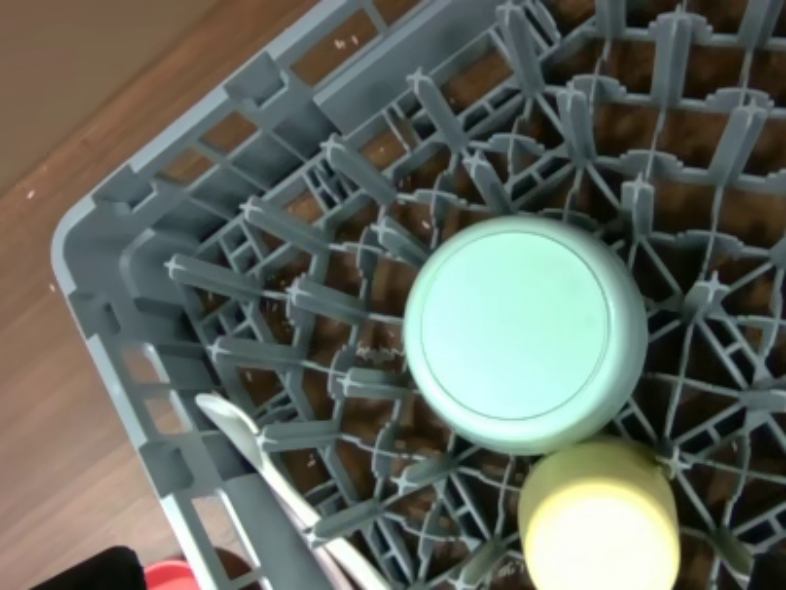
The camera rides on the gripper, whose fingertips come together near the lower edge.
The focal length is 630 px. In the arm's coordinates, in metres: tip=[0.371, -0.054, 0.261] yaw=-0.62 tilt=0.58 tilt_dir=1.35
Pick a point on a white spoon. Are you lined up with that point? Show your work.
White spoon: at (228, 417)
Where the gripper would land: (549, 477)
Offset right in the picture: about -0.185 m
Offset up in the picture: about 0.023 m
Picture right, in the arm's axes = (cos(yaw), sin(yaw)) = (cos(-0.62), sin(-0.62)) = (0.814, -0.581)
Picture up, in the arm's axes = (-sin(yaw), cos(yaw)) = (0.581, 0.814)
Move = offset right * picture right + offset up * picture up = -0.185 * (0.814, -0.581) + 0.023 * (0.581, 0.814) = (-0.137, 0.126) m
New position = tip + move = (0.371, -0.054) + (-0.137, 0.126) = (0.234, 0.072) m
Distance to move = sqrt((-0.137)^2 + 0.126^2) = 0.186 m
Lined up (within 0.02 m)? 0.186 >= 0.02, so no
